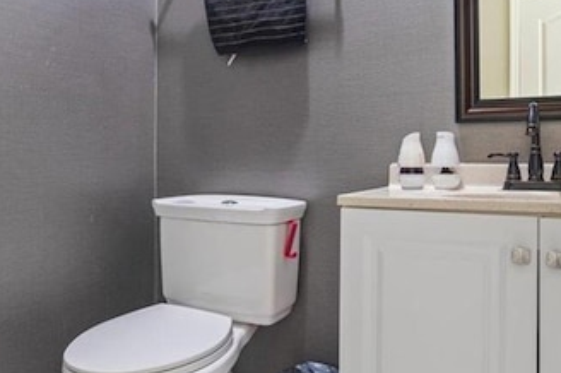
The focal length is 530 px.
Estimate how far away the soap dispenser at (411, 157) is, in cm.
145.9
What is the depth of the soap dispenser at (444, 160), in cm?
143.9
